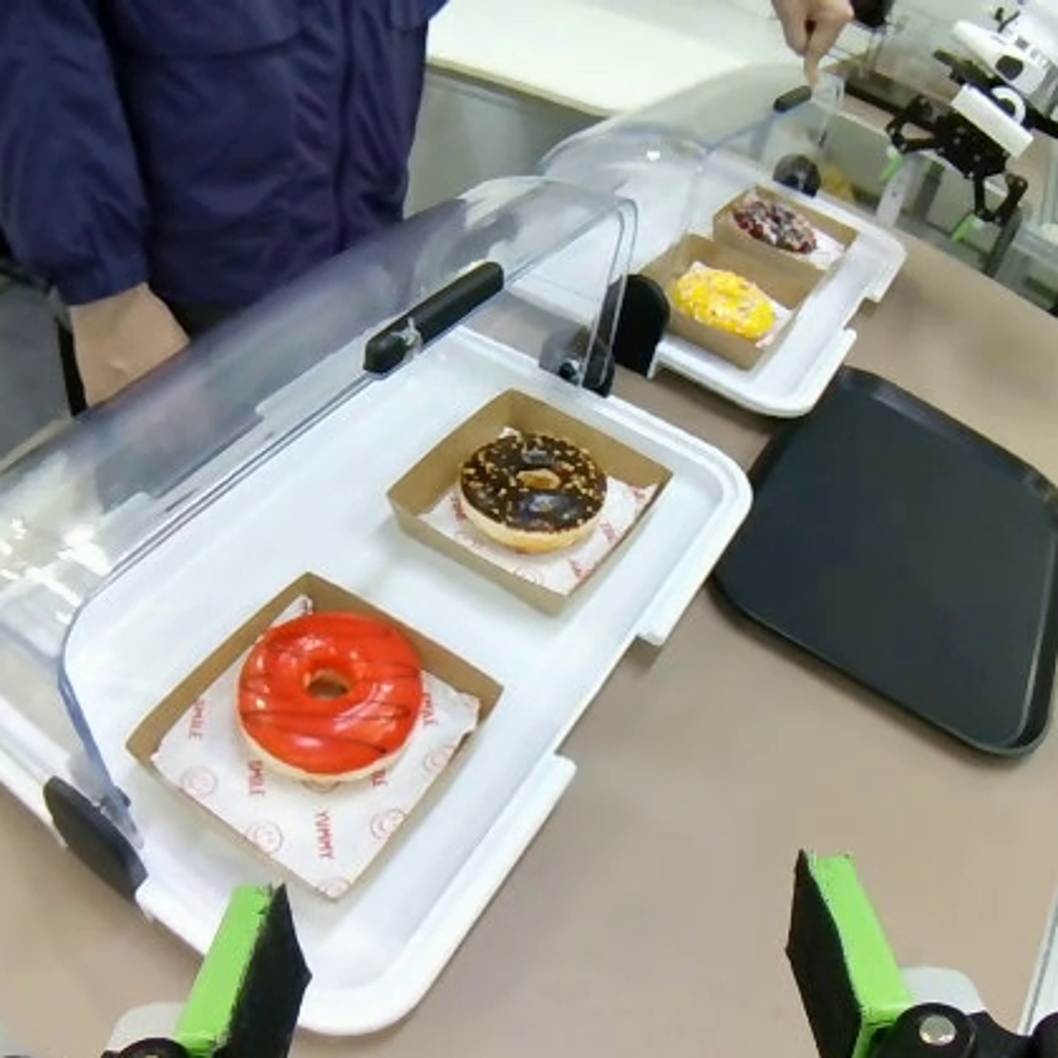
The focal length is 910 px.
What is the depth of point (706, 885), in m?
0.45
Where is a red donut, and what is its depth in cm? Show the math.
Position in the image: (328, 693)
Endpoints: (238, 697), (421, 697)
Size in the image = 421 - 238 = 183 px
Physical size ≈ 9.3 cm
Distance from the camera = focal length * physical size / size in the image = 910 * 9.3 / 183 = 46.2 cm
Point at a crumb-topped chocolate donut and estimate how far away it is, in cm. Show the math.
Position in the image: (530, 489)
Endpoints: (459, 492), (605, 492)
Size in the image = 605 - 459 = 146 px
Physical size ≈ 9.2 cm
Distance from the camera = focal length * physical size / size in the image = 910 * 9.2 / 146 = 57.3 cm
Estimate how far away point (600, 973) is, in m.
0.42
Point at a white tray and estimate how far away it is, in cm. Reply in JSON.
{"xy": [379, 943], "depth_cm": 40.6}
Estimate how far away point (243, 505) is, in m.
0.56
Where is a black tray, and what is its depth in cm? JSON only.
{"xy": [900, 547], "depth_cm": 62.9}
